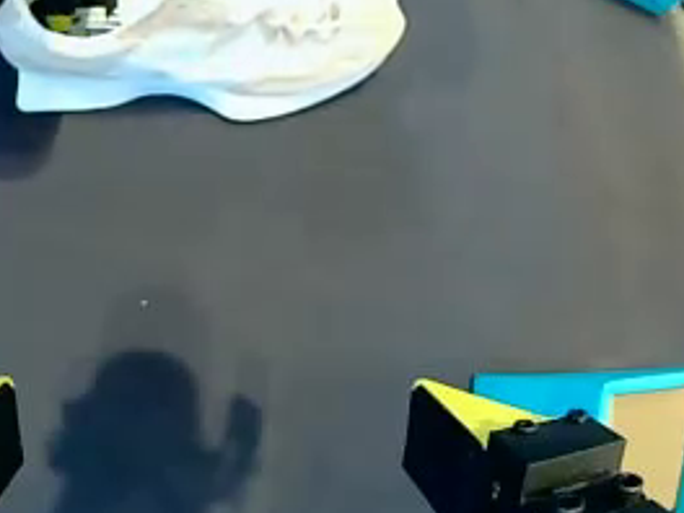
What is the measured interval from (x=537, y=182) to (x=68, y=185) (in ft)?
1.22

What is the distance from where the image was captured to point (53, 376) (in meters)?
0.31

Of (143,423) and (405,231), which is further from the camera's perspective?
(405,231)

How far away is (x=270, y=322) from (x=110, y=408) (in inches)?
4.74

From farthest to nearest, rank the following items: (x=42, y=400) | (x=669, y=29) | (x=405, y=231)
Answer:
(x=669, y=29)
(x=405, y=231)
(x=42, y=400)

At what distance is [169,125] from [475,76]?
25.9cm

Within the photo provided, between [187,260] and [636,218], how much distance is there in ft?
1.38

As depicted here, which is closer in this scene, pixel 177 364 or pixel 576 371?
pixel 177 364

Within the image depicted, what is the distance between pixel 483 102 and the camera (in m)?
0.44

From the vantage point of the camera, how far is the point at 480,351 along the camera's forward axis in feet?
1.34

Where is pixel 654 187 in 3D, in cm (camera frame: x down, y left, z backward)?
(-5.8, -33.1, -50.1)

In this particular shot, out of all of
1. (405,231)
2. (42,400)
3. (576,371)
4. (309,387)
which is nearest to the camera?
(42,400)

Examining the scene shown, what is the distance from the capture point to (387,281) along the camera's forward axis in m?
0.39

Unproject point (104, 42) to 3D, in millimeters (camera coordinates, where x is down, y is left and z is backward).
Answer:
(-119, 129, -265)

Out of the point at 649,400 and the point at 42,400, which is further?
the point at 649,400

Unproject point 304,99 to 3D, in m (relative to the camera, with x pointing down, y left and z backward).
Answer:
(-0.107, 0.024, -0.362)

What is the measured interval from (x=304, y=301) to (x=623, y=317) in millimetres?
308

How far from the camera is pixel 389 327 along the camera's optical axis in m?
0.39

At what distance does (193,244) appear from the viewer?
35.1 centimetres

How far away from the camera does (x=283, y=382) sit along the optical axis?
359 mm

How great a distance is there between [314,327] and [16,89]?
271mm

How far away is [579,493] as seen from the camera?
0.276ft

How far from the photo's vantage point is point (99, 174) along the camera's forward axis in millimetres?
336
